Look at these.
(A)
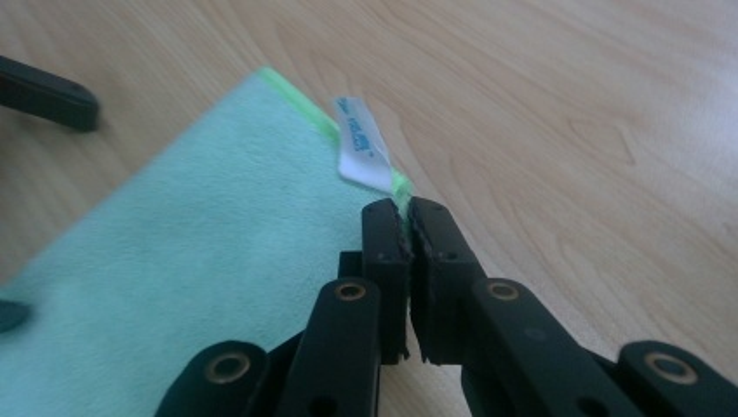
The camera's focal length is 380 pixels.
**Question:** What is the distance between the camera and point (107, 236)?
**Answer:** 148 mm

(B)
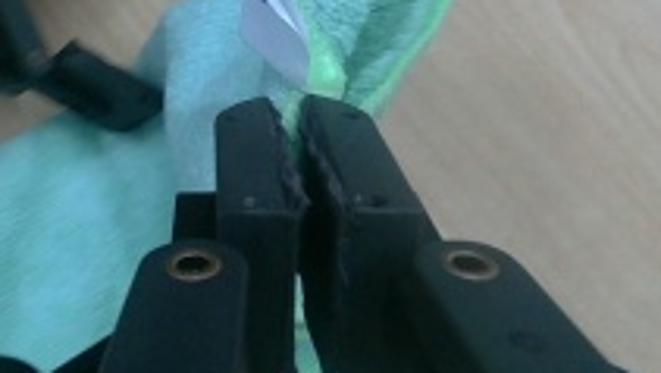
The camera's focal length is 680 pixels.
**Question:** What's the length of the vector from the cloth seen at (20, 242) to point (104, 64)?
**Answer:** 62 mm

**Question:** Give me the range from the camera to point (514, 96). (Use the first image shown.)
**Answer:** 176 mm

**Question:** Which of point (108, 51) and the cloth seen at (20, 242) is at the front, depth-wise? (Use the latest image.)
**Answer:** the cloth seen at (20, 242)

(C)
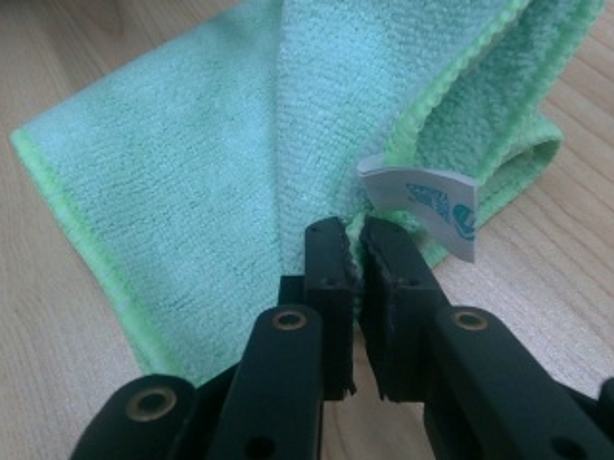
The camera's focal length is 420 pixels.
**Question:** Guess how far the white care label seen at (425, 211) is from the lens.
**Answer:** 82 mm

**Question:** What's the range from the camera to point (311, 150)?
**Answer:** 101 mm

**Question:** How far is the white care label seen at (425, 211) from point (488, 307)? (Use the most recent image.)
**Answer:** 44 mm

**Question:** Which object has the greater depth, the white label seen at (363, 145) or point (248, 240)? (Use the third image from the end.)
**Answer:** the white label seen at (363, 145)

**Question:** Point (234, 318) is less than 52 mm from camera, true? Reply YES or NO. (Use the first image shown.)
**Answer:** NO

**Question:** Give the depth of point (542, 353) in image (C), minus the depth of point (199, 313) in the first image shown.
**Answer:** -21 mm

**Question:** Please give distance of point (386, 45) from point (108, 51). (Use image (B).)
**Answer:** 125 mm

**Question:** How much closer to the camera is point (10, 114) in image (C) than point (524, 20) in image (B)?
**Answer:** 88 mm

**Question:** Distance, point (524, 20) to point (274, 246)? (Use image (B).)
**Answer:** 214 mm

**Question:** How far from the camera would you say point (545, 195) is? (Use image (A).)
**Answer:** 154 mm

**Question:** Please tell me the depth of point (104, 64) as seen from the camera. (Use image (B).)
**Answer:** 208 mm

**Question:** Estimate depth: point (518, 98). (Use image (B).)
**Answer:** 248 mm

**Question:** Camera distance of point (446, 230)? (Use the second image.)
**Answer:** 222 mm

